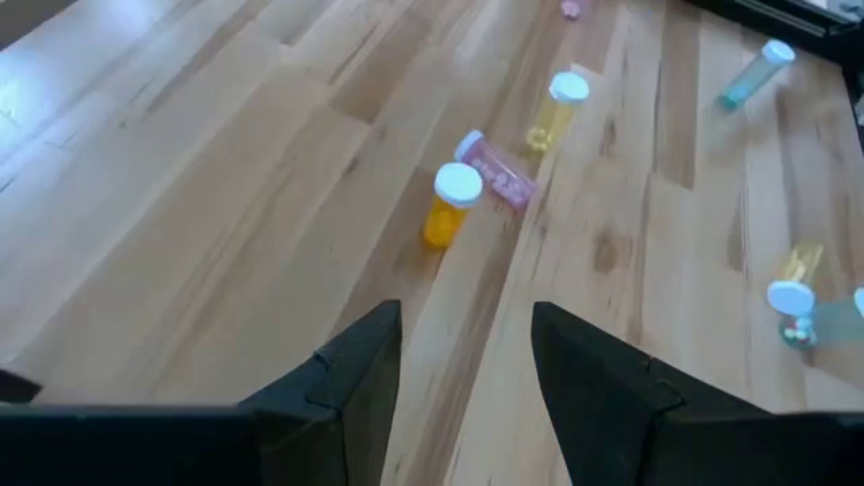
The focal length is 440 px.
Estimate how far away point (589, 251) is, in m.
0.323
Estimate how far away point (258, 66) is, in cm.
34.4
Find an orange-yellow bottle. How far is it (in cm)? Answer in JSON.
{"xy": [456, 177], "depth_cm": 25.1}
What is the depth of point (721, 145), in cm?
41.7
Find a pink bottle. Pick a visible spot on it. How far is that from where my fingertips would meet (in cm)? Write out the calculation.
Where the fingertips would meet: pixel (475, 323), depth ≈ 11.0 cm
Pink bottle: pixel (478, 154), depth ≈ 32.6 cm
Forward = object depth - fingertip depth = 32.6 - 11.0 = 21.6 cm
Right of the fingertips ≈ 2.2 cm
Down from the fingertips ≈ -8.8 cm
Straight-line distance = √(forward² + right² + down²) = √(21.6² + 2.2² + (-8.8)²) = 23.4 cm
